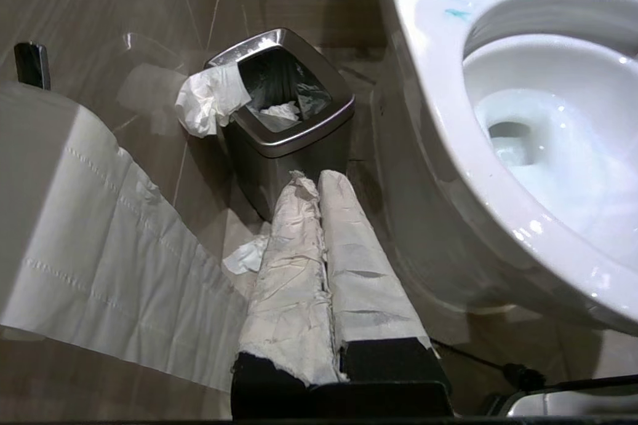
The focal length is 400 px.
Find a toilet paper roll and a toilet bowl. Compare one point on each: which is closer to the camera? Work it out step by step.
Toilet paper roll: at (48, 248), depth ≈ 16.2 cm
Toilet bowl: at (521, 93), depth ≈ 57.9 cm
Comparison: 16.2 < 57.9
Closer: toilet paper roll
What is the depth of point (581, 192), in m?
0.515
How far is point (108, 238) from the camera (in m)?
0.201
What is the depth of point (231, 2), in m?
0.883
